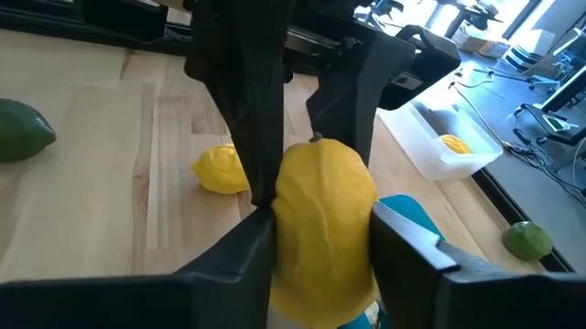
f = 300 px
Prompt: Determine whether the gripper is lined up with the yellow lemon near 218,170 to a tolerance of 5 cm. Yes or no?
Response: no

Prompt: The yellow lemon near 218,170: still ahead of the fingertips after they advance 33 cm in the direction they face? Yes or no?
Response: no

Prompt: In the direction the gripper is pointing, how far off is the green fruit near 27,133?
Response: 15.4 cm

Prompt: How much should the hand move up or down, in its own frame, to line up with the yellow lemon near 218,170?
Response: 5.2 cm down

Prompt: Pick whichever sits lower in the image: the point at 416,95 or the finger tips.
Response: the finger tips

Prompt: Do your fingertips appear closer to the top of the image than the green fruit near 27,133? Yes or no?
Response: no

